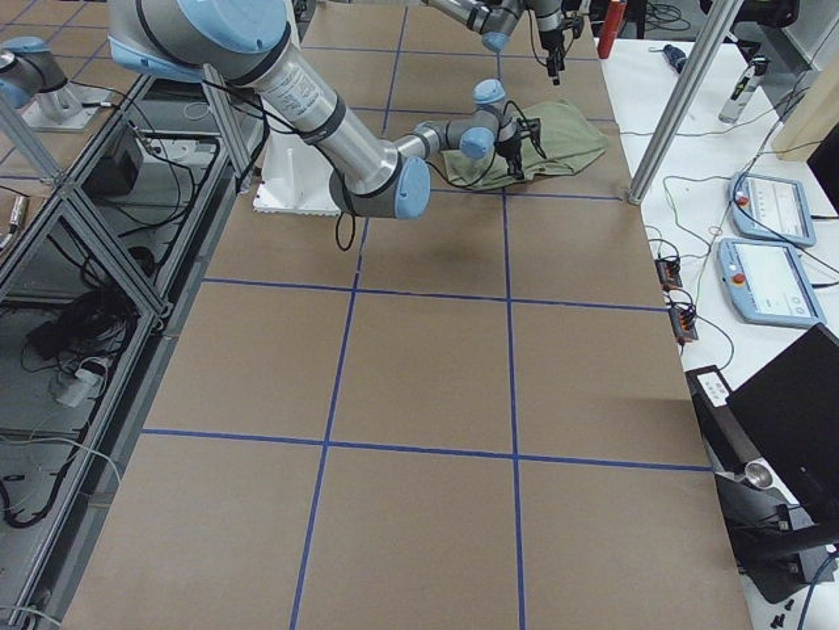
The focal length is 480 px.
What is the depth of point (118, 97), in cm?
180.2
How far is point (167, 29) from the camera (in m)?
0.596
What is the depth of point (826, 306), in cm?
134.7
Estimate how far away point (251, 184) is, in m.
1.466
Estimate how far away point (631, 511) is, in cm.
94.5
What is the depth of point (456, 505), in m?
0.953
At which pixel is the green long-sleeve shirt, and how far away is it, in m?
(569, 141), 1.601 m
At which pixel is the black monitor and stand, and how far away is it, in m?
(772, 441), 0.934 m
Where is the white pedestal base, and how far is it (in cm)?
(300, 183), 140.5 cm
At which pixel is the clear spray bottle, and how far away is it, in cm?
(742, 92), 176.4 cm
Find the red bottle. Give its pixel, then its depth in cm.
(612, 20), 199.8 cm
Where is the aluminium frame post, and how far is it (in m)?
(719, 20), 1.014 m
